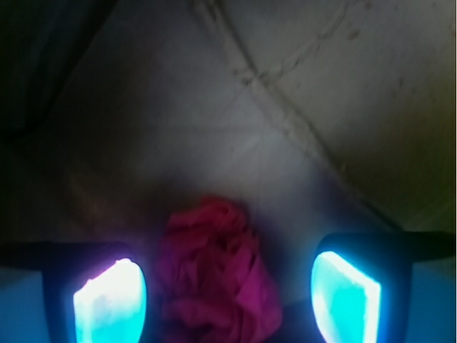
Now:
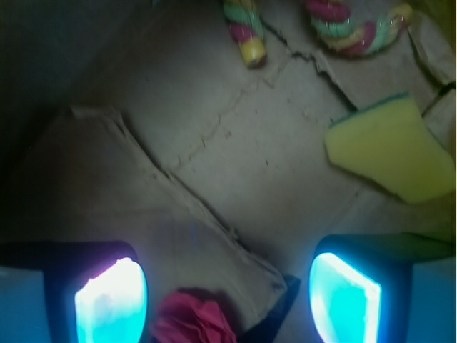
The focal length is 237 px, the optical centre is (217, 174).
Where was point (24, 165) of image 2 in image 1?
[88, 57]
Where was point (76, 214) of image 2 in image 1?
[147, 124]
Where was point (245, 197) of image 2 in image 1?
[362, 126]
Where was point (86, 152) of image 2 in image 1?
[165, 42]
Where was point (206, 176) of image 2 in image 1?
[314, 90]
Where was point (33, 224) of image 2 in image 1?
[97, 133]
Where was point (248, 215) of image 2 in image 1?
[362, 150]
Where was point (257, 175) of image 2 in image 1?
[385, 97]
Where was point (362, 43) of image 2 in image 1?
out of view
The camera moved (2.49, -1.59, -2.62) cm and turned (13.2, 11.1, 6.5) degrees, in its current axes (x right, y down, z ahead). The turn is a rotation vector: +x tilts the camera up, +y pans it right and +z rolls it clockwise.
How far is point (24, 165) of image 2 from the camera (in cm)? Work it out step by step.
In image 1: (88, 57)
Lens distortion: too large to triangulate
Depth by eye ≈ 11.8 cm
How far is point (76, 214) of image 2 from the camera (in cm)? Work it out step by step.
In image 1: (147, 124)
Lens distortion: small
Corrected for the turn = (147, 124) rotated by (-13.2, -11.1, -6.5) degrees = (93, 189)
Parallax in y = 189 - 214 = -25 px
Pixels from centre = 189 - 174 = 15 px
Depth = (focal length · move down - pixels from centre · move ahead) / parallax = (237 · (-1.59) - 15 · (-2.62)) / (-25) = (-376.83 - (-39.3)) / (-25) = -337.53 / (-25) = 13.5 cm
